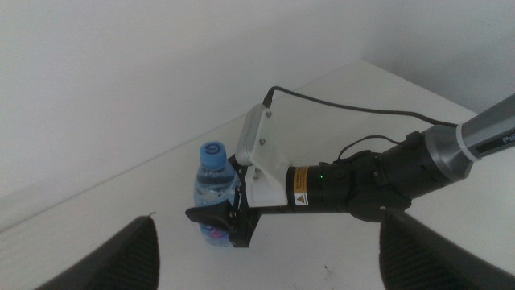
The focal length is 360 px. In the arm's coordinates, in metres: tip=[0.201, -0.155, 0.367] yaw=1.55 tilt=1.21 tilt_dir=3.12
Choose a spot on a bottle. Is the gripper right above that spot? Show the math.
Bottle: at (217, 181)
Where the gripper would land: below the image
Offset right in the image ~ -0.055 m
Offset up in the image ~ 0.232 m
Image right, in the arm's axes = (cos(yaw), sin(yaw)) = (cos(1.55), sin(1.55)) = (0.021, 1.000)
Image up, in the arm's axes = (-sin(yaw), cos(yaw)) = (-1.000, 0.021)
Move = offset right * image right + offset up * image up = -0.055 * (0.021, 1.000) + 0.232 * (-1.000, 0.021) = (-0.233, -0.050) m
New position = tip + move = (0.201, -0.155) + (-0.233, -0.050) = (-0.032, -0.205) m
Distance to move = sqrt((-0.233)**2 + (-0.050)**2) = 0.238 m
Lined up (within 0.02 m)? 0.238 >= 0.02, so no
